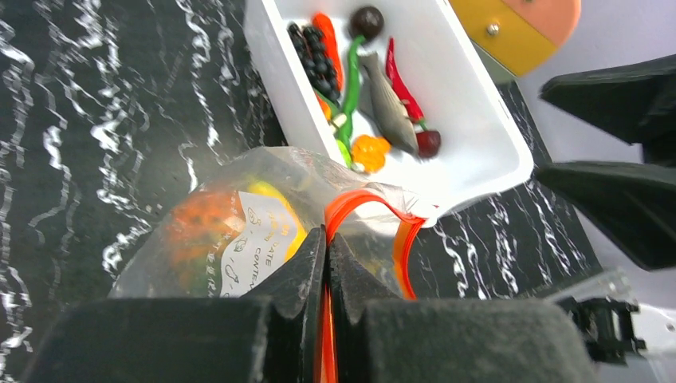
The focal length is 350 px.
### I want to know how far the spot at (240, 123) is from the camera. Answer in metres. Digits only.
0.492

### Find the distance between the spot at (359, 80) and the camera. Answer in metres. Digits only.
0.591

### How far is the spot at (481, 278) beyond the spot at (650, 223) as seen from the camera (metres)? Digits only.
0.409

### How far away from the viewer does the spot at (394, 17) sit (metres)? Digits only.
0.611

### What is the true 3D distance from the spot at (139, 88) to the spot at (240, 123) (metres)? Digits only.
0.135

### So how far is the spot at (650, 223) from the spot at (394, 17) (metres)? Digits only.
0.555

